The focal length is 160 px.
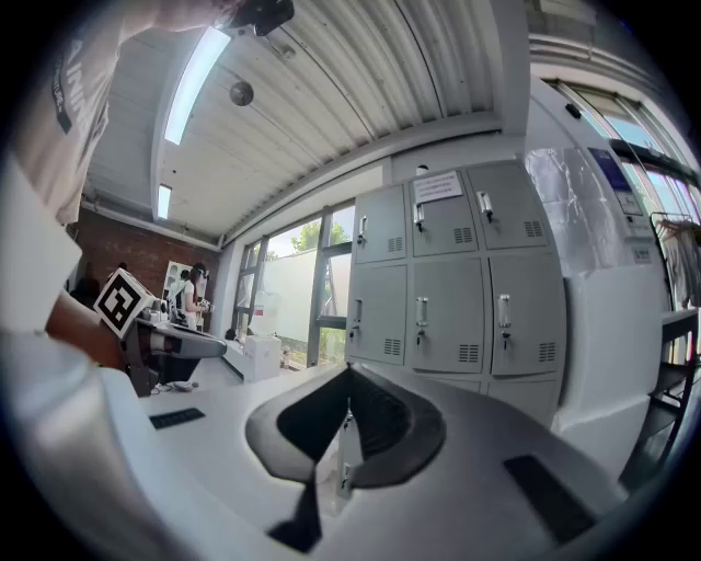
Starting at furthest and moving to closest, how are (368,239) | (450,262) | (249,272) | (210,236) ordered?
(210,236)
(249,272)
(368,239)
(450,262)

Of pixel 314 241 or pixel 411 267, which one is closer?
pixel 411 267

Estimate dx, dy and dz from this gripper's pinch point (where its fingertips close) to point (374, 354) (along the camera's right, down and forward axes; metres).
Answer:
(0.102, 0.261, 0.572)

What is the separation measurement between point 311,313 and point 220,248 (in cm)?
378.4

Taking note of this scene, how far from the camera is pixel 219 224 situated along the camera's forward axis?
3104mm

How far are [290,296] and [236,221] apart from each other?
94.60 inches

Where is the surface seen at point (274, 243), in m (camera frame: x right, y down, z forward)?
(-1.469, -0.724, 2.912)

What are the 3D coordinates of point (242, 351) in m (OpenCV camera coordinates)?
(-1.848, 1.169, 2.374)

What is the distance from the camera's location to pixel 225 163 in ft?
5.252

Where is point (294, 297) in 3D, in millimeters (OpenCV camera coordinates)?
(-811, 217, 2233)

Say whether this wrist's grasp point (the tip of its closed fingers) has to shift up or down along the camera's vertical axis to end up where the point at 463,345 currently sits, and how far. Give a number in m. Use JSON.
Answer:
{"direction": "down", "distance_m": 0.173}

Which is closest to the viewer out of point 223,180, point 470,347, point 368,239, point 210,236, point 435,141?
point 470,347

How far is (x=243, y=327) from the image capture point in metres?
2.924

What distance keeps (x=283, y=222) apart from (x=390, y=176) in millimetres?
2015

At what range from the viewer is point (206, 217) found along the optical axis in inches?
109.01

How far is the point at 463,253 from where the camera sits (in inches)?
22.19

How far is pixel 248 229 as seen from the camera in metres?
3.041

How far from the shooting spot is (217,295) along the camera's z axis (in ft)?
10.949

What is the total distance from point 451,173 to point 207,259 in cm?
510.5

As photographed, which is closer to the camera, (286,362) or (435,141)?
(435,141)

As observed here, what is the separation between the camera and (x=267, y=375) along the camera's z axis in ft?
4.564

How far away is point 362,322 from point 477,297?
483 millimetres

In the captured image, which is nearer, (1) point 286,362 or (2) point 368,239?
(2) point 368,239

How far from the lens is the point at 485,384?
0.426 metres

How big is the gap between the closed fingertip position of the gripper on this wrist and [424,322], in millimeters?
566

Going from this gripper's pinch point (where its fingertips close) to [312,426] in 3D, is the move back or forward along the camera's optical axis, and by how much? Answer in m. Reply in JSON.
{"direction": "back", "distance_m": 0.042}

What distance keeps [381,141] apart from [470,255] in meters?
1.605
